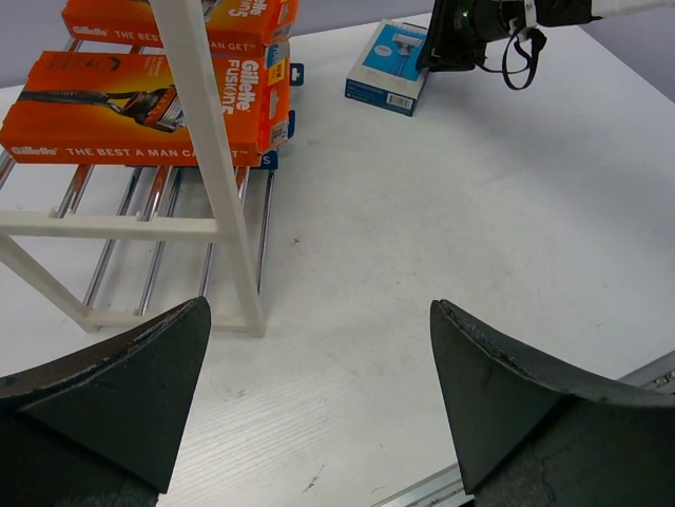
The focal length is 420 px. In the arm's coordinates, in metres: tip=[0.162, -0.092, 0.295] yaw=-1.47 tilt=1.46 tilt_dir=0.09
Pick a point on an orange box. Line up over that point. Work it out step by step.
Orange box: pixel (243, 26)
Spot straight below the gripper: (310, 439)
Error right in the picture ≈ -0.076 m
Error up in the picture ≈ 0.300 m
Picture right, in the arm's axes = (cos(yaw), sin(yaw)) = (cos(-1.47), sin(-1.47)) = (0.101, -0.995)
Picture up, in the arm's axes = (-sin(yaw), cos(yaw)) = (0.995, 0.101)
Move = error right * picture right + error up * picture up = -0.076 * (0.101, -0.995) + 0.300 * (0.995, 0.101) = (0.291, 0.106) m
Target = tip + move = (0.162, -0.092) + (0.291, 0.106) = (0.453, 0.014) m
Length of the move = sqrt(0.291^2 + 0.106^2) = 0.310 m
Already lined up (within 0.02 m)? 0.310 >= 0.02, so no
